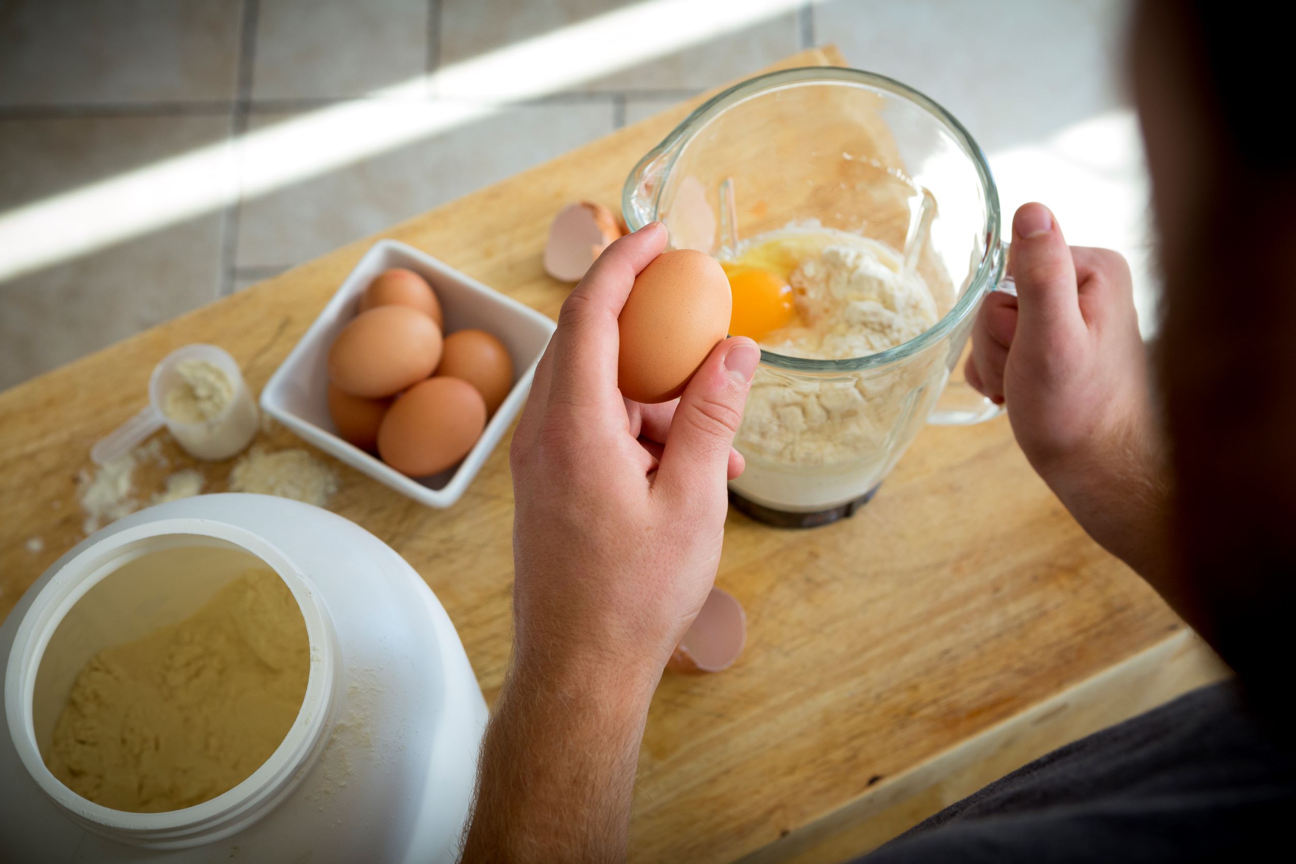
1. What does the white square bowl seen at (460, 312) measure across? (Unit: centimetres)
12.9 centimetres
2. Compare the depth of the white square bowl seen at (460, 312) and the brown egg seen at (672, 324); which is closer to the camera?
the brown egg
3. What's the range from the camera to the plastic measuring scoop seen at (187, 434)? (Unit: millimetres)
510 millimetres
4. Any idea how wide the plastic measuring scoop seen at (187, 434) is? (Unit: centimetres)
5.4 centimetres
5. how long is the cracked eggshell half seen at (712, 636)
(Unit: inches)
1.6 inches
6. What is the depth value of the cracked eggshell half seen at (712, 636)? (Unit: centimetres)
48.4 centimetres
